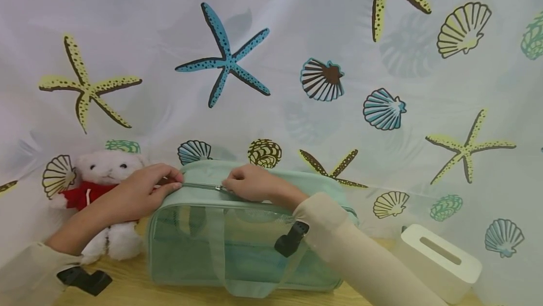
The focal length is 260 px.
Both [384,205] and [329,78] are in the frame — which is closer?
[329,78]

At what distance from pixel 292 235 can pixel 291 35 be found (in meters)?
0.392

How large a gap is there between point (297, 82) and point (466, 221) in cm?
62.4

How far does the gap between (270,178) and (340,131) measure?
0.257 m

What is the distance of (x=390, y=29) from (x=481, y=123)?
317mm

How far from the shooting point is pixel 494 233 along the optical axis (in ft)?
1.813

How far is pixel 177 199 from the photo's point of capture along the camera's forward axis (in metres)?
0.440

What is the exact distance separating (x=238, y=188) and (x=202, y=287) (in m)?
0.282

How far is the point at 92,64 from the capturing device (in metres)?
0.529

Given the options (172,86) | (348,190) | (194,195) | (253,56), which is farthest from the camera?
(348,190)

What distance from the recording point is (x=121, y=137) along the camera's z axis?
2.200 feet

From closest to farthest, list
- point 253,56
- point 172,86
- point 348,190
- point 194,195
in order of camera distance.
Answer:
point 194,195, point 253,56, point 172,86, point 348,190

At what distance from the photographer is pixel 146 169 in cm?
41.7

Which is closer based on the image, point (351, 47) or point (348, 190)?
point (351, 47)

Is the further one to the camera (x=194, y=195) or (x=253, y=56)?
(x=253, y=56)

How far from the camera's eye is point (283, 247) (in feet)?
1.200

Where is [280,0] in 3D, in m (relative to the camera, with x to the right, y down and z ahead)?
(0.017, -0.302, 0.455)

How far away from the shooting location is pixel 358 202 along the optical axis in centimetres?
68.4

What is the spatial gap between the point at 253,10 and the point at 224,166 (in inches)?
12.73

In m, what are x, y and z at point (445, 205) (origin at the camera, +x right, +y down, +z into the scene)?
(0.469, 0.157, 0.647)

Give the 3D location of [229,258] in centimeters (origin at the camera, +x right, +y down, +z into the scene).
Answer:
(-8.2, 23.4, 53.4)

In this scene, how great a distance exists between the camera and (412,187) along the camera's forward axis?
636mm

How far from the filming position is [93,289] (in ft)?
1.247
